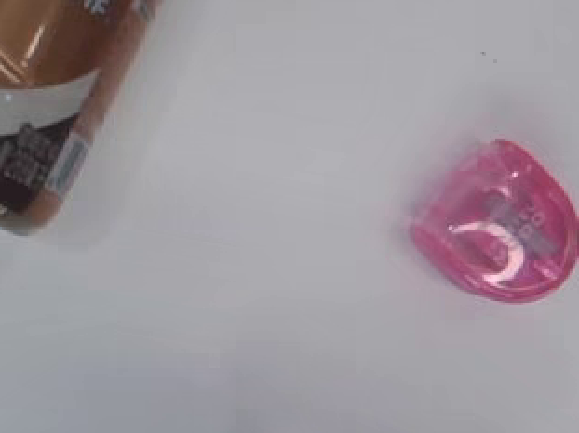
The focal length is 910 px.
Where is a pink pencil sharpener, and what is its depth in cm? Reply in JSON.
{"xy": [498, 222], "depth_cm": 24.3}
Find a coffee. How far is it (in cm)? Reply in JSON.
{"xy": [4, 32], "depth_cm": 18.3}
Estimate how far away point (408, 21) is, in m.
0.250
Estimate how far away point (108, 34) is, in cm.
19.7
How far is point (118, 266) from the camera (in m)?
0.249
